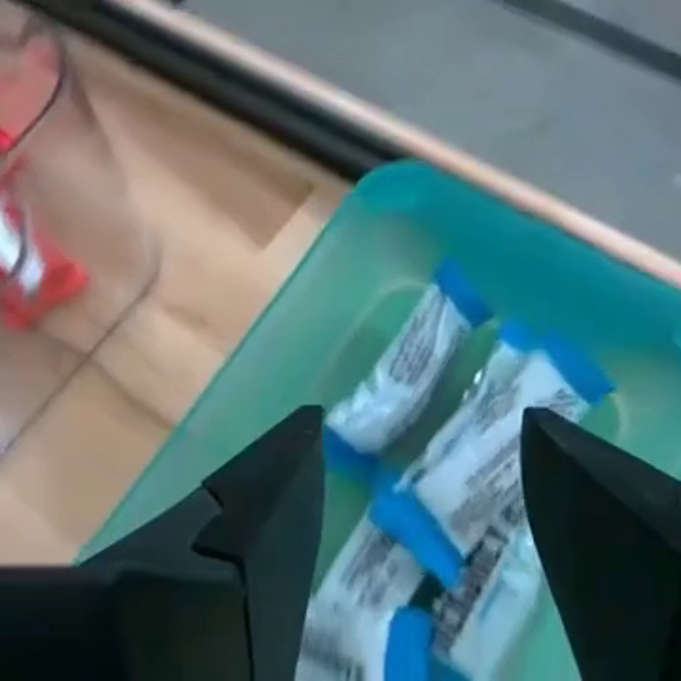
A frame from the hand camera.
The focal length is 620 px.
Measured from the fingertips, the teal bin at (666,360) is 120mm away.
